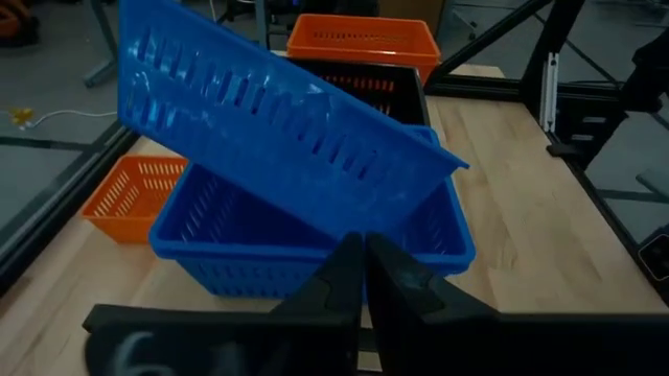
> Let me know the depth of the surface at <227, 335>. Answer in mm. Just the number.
33
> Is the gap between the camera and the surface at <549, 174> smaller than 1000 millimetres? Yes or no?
Yes.
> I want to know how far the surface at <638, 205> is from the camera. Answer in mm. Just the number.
1845
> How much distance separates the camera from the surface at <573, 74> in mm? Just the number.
3034
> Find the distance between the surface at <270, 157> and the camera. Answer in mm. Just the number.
146
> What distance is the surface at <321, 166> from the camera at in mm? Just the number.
146
